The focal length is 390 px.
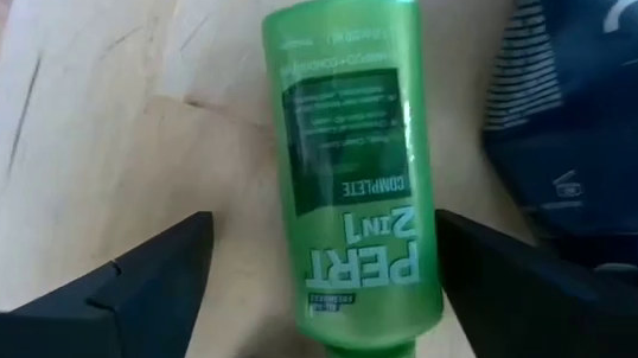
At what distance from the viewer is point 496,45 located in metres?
0.111

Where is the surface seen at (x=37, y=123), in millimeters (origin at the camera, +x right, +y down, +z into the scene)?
(-81, -16, 105)

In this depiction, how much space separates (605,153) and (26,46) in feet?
0.499

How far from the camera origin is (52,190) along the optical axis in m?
0.107

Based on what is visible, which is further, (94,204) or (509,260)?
(94,204)

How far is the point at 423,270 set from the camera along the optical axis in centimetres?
8.7

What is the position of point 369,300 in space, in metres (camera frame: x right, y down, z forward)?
(0.011, 0.027, 0.087)

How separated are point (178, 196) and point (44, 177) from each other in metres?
0.040

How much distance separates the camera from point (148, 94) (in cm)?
10.6

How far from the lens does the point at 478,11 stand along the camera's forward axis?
0.110 meters

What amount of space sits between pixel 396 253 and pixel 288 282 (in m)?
0.040

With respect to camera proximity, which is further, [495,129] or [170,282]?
[495,129]

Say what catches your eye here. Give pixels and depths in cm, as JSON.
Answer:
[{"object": "bright green small bottle", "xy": [355, 158], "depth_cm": 8.3}, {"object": "dark flat tube", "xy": [592, 96], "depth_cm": 9.0}]

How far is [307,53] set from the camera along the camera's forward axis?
82 millimetres

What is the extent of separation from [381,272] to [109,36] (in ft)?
0.317

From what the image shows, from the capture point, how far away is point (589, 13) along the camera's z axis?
0.080 meters

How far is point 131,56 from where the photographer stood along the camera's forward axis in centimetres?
10.5
